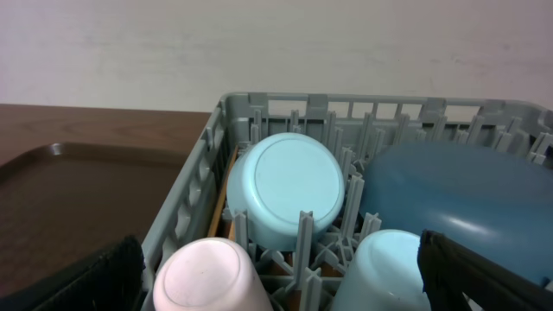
fingertip-nearest of the pale blue bowl near column 285, row 178, the tray near column 83, row 191: The pale blue bowl.
